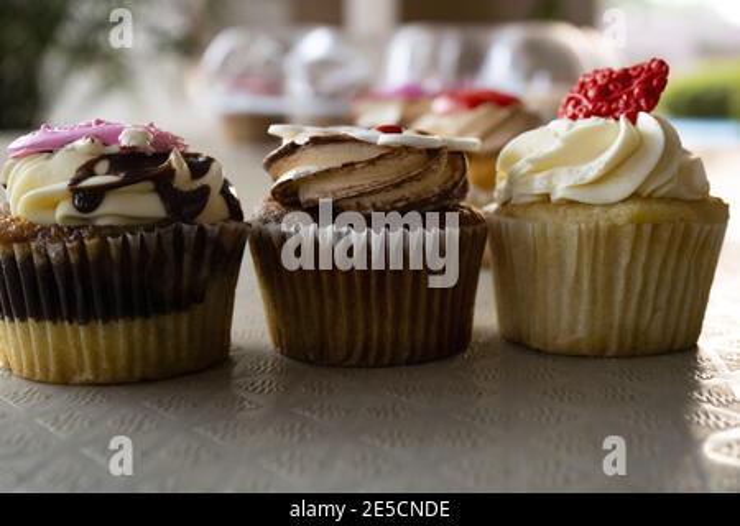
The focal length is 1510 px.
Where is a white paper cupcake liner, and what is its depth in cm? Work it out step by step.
Pixel: (602, 285)
Endpoints: (494, 283), (711, 285)
Span in pixels = √((711 − 494)² + (285 − 283)²) = 217 px
True span ≈ 6.5 cm
Depth = focal length × true span / span in pixels = 1510 × 6.5 / 217 = 45.2 cm
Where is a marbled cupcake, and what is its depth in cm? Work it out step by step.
Pixel: (370, 286)
Endpoints: (351, 127), (382, 365)
Span in pixels = √((382 − 351)² + (365 − 127)²) = 240 px
True span ≈ 7.0 cm
Depth = focal length × true span / span in pixels = 1510 × 7.0 / 240 = 44.0 cm
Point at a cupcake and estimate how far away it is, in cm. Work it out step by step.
Pixel: (604, 224)
Endpoints: (594, 355), (620, 69)
Span in pixels = √((620 − 594)² + (355 − 69)²) = 287 px
True span ≈ 8.6 cm
Depth = focal length × true span / span in pixels = 1510 × 8.6 / 287 = 45.2 cm
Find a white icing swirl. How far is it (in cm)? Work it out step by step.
Pixel: (599, 163)
Endpoints: (497, 165), (701, 161)
Span in pixels = √((701 − 497)² + (165 − 161)²) = 204 px
True span ≈ 6.0 cm
Depth = focal length × true span / span in pixels = 1510 × 6.0 / 204 = 44.4 cm
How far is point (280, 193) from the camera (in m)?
0.445
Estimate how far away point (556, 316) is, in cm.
45.6
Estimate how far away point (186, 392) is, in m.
0.422
